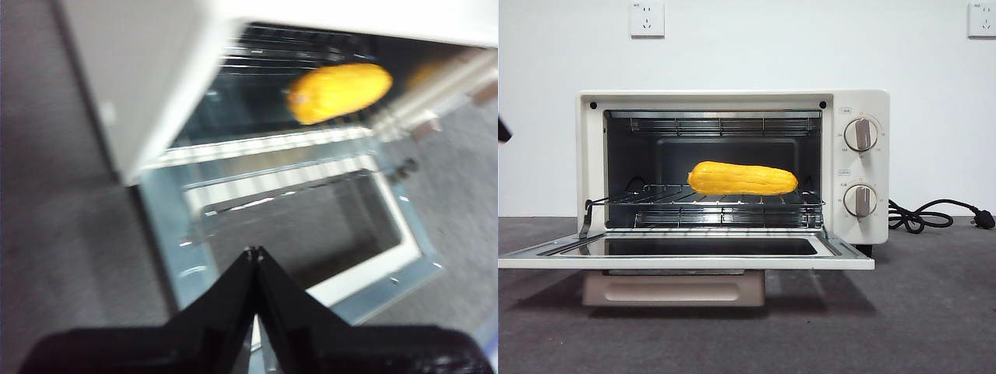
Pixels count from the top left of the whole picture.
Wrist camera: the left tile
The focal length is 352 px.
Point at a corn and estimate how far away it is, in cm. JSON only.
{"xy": [340, 93], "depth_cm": 31.1}
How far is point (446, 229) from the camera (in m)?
0.493
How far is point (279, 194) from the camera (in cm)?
36.0
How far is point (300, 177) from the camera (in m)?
0.373
